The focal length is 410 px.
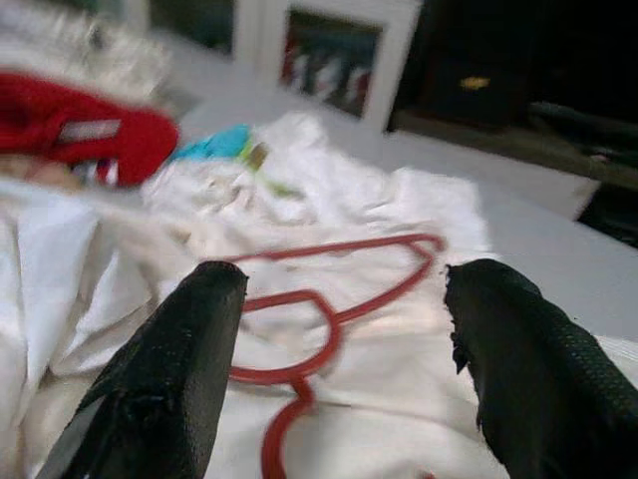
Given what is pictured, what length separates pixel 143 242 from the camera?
0.223m

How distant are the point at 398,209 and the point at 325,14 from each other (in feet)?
2.786

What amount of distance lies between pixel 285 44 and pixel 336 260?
963 mm

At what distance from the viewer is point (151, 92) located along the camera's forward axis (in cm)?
47.7

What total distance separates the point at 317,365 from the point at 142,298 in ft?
0.308

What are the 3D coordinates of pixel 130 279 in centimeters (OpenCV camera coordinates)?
(-9.2, 2.2, 19.3)

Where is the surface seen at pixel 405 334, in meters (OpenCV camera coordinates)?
(0.050, 0.059, 0.236)

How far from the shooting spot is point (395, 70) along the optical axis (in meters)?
1.073

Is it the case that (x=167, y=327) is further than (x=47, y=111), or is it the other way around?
(x=47, y=111)

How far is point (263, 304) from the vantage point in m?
0.242

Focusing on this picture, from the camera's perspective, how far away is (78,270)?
0.174 metres

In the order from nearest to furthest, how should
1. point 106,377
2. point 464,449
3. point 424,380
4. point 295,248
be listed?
point 106,377, point 464,449, point 424,380, point 295,248

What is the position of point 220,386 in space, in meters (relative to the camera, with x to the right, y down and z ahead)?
(-0.021, 0.032, 0.084)

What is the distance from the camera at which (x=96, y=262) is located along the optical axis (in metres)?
0.180

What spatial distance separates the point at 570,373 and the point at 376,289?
219mm

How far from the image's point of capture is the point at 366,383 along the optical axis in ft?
0.642

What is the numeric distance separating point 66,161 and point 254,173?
15.8cm

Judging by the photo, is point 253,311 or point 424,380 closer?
point 424,380

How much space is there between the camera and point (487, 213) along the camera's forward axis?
480 mm

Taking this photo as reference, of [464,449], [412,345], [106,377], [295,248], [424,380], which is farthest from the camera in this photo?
[295,248]

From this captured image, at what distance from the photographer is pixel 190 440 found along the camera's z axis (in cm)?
6.3

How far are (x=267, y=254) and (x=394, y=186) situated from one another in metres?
0.178

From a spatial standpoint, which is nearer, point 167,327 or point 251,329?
point 167,327
